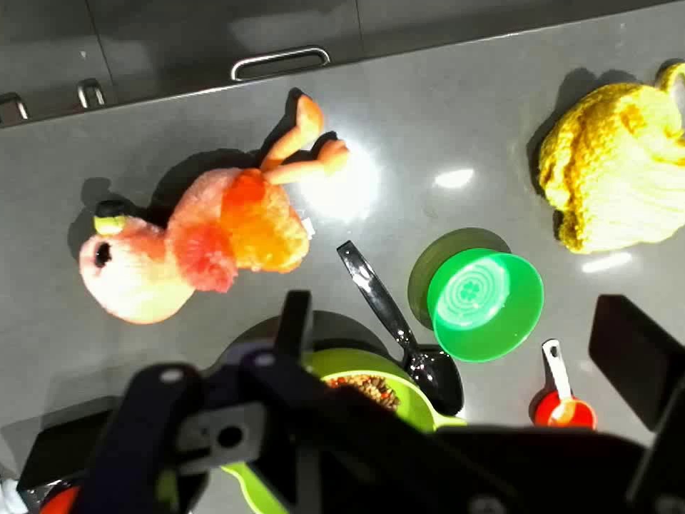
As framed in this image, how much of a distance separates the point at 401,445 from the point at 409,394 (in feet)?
1.511

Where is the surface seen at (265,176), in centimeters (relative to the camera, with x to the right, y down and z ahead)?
(-6.0, -6.4, 41.7)

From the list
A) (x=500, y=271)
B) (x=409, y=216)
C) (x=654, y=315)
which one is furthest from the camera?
(x=654, y=315)

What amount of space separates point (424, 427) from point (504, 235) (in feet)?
0.703

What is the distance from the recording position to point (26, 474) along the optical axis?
43.9 centimetres

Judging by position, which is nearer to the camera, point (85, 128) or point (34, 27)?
point (85, 128)

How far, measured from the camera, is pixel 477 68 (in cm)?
46.5

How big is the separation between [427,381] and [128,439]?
514 millimetres

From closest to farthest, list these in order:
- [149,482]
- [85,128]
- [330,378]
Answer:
[149,482]
[85,128]
[330,378]

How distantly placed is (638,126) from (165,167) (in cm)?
40.2

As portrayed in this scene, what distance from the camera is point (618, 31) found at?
0.486 metres

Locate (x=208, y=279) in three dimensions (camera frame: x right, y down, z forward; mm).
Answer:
(-100, 17, 397)

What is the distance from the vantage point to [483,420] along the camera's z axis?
2.073ft

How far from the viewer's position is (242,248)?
0.399 metres

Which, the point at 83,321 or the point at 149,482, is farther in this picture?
the point at 83,321

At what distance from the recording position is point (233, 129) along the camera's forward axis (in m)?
0.433

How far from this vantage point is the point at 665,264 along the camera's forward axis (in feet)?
2.004

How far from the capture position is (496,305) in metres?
0.568

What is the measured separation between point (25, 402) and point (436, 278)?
396mm

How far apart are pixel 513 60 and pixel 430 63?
0.081 metres

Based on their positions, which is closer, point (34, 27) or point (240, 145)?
point (240, 145)

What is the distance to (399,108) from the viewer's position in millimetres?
461

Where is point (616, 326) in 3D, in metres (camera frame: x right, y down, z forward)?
(0.078, 0.020, 0.145)
